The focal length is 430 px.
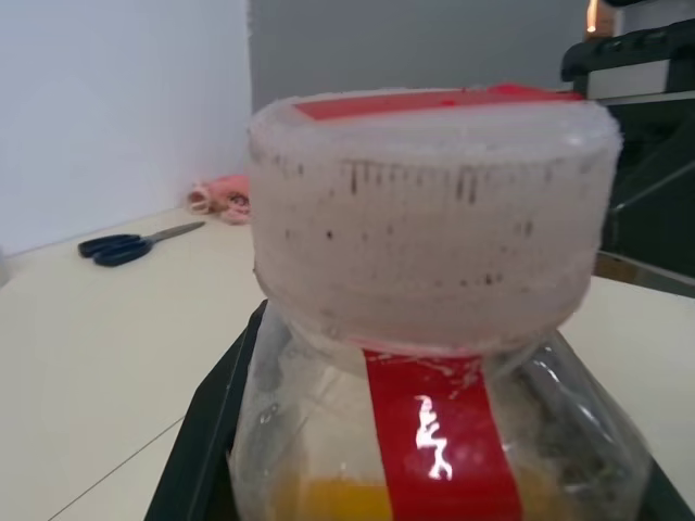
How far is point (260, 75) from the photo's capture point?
0.806 metres

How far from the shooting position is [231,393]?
0.067 metres

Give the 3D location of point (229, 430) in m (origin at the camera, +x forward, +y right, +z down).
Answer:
(0.063, -0.018, 0.025)

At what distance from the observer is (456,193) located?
2.83 inches

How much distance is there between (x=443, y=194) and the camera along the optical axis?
0.073 metres

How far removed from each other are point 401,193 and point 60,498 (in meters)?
0.294

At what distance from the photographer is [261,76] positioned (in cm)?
80.6

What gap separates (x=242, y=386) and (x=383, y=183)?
0.132ft

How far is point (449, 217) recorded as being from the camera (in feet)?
0.241

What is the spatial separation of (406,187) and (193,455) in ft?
0.174

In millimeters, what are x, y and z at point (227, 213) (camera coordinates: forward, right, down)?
(689, -198, -79)

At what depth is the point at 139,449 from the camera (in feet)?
0.930

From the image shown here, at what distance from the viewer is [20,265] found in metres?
0.521

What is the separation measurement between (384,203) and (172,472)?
0.052 meters

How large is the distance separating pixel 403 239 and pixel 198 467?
0.046 metres

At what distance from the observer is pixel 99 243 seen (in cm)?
55.5

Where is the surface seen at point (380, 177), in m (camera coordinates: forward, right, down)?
(0.073, 0.005, -0.014)
